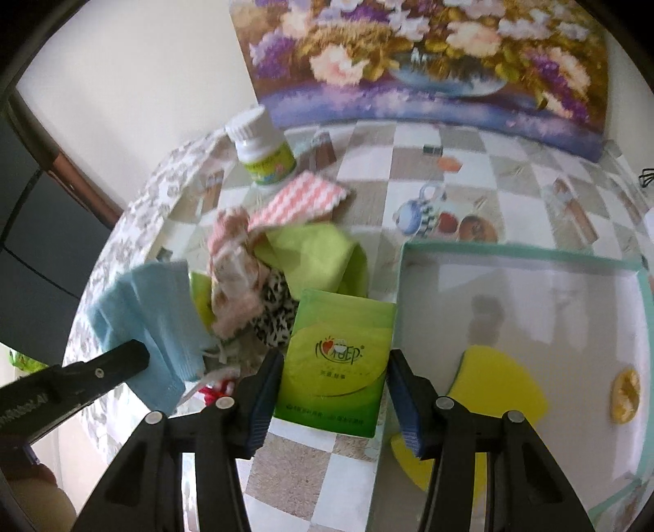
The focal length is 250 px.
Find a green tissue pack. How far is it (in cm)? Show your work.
Pixel: (337, 359)
Opposite edges: (287, 353), (385, 371)
Size in the image = sqrt((385 - 287)**2 + (371 - 353)**2) = 100 px
Physical size ~ 4.3 cm
Distance = focal length * physical size / size in the image = 250 * 4.3 / 100 = 10.8 cm
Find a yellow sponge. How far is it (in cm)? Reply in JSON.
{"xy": [491, 385], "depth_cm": 12.1}
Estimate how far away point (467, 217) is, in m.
0.211
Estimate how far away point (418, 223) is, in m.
0.221
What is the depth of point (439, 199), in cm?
22.7
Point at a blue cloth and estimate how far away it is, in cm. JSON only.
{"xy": [148, 305], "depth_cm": 12.4}
